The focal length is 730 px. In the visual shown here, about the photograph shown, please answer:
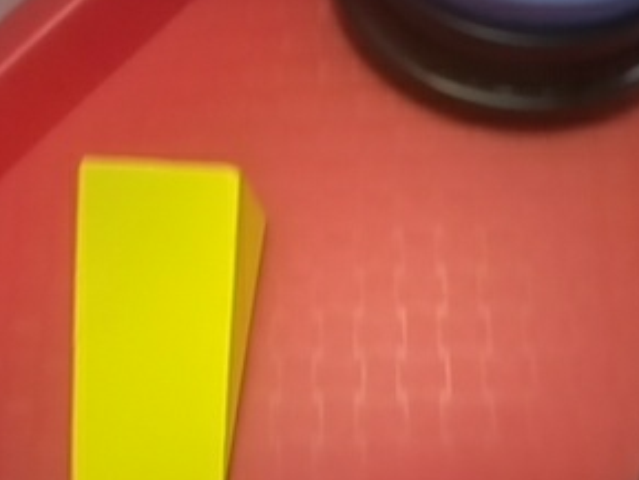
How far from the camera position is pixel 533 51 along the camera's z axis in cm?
13.7

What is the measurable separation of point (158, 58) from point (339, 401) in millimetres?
86

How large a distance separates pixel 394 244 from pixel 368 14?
0.048 meters

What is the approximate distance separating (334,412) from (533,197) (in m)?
0.060

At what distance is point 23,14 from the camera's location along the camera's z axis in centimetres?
15.7

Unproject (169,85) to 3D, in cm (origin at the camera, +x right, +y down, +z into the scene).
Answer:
(-3.3, -3.4, 16.6)

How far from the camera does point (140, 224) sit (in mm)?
135

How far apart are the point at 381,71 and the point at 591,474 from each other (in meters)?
0.094

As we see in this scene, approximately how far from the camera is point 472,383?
140 mm

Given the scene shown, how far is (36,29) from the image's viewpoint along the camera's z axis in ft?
0.510

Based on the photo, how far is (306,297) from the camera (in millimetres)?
149

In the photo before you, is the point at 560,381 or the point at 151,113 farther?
the point at 151,113

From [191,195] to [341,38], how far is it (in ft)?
0.181

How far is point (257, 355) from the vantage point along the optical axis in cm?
14.7

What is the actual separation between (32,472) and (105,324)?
0.037 meters

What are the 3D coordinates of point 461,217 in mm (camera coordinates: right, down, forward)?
(29, -5, 150)

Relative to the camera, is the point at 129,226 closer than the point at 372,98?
Yes

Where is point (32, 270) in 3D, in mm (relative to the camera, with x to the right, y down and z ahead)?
(-61, 6, 157)

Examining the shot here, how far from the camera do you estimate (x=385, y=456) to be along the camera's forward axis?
13.8cm

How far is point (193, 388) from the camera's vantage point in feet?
0.437
